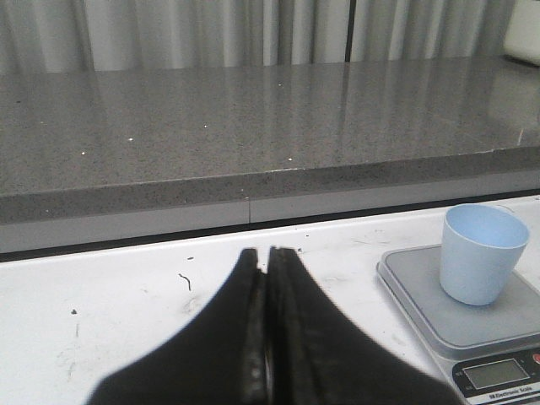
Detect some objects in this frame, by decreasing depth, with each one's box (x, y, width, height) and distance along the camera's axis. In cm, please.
1. gray digital scale: [377, 246, 163, 159]; 38.7 cm
2. light blue cup: [440, 204, 89, 101]; 37.4 cm

